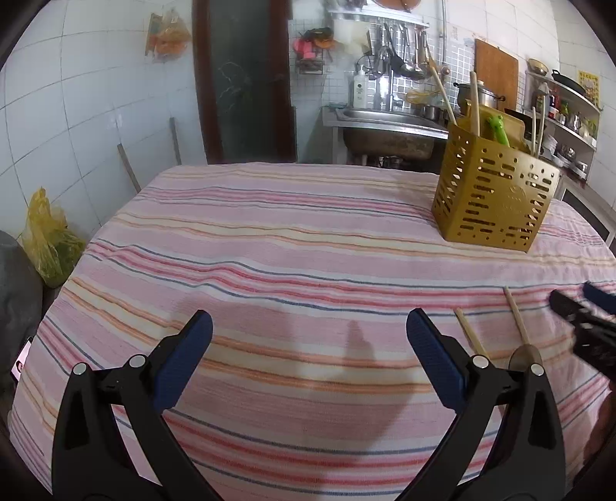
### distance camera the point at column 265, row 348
6.0in

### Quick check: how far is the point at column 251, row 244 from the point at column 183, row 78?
64.6in

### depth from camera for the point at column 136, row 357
2.4in

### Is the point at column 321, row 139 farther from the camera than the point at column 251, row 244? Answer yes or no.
yes

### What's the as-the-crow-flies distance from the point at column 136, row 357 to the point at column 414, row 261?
9.0in

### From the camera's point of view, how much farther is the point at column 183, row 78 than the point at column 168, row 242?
35.6in

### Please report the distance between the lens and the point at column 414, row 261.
8.6in

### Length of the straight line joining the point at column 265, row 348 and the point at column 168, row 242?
6.7in

